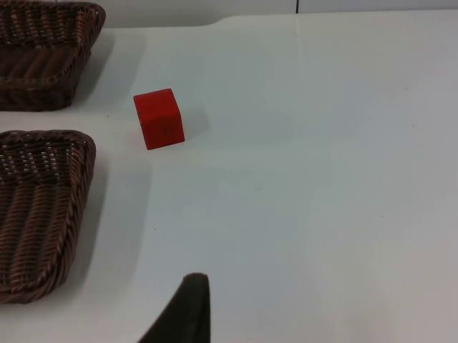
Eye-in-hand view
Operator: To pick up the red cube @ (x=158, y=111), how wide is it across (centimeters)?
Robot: 4.8 cm.
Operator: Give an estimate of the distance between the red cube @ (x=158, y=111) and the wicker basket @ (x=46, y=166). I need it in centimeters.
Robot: 13.9 cm.
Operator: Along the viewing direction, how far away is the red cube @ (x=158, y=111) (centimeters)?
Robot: 51.6 cm.
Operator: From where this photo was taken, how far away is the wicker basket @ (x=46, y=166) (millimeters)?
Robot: 489 mm.
